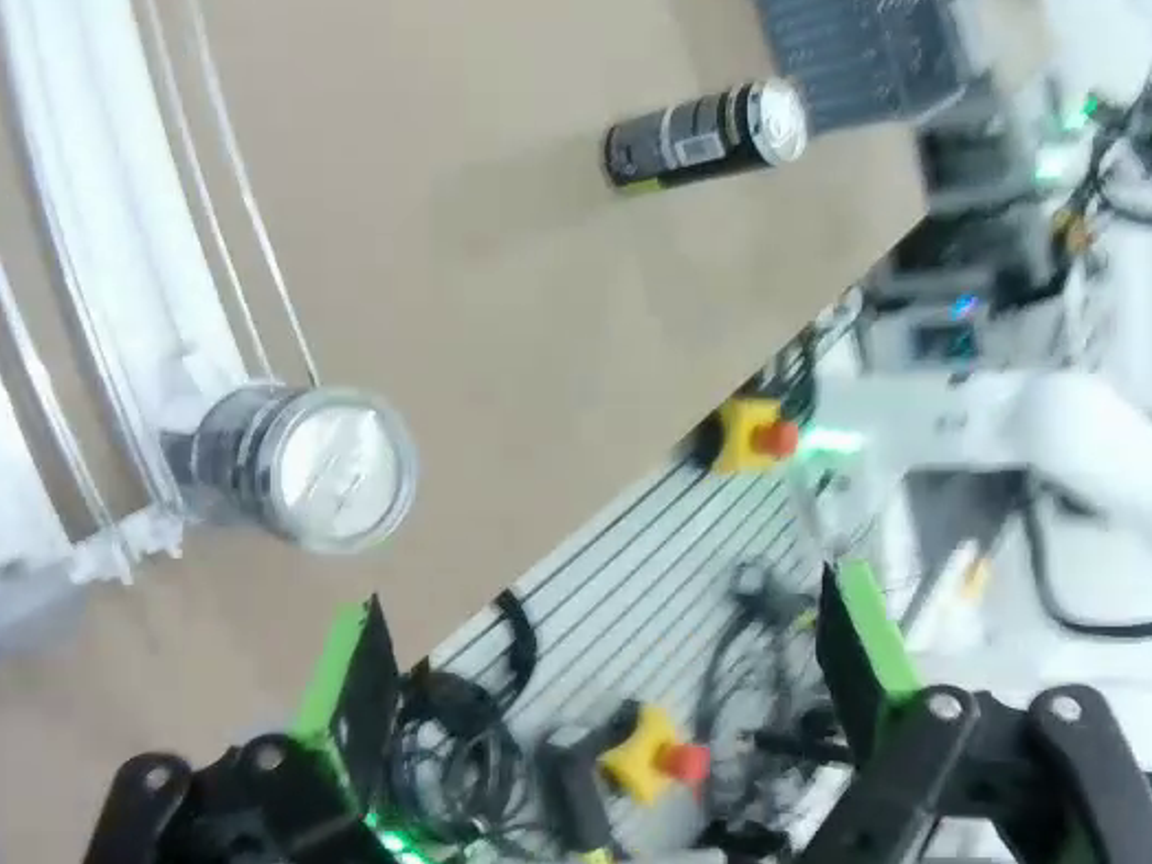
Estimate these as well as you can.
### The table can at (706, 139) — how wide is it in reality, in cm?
5 cm

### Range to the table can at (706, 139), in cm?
50 cm

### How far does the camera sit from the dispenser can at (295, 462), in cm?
24 cm

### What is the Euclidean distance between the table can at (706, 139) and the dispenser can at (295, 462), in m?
0.36 m

